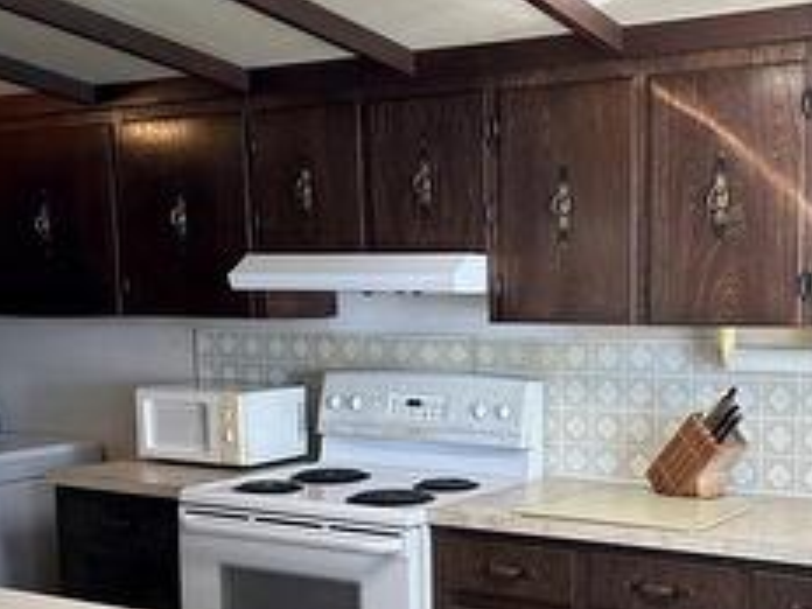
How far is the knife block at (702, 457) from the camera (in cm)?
309.0
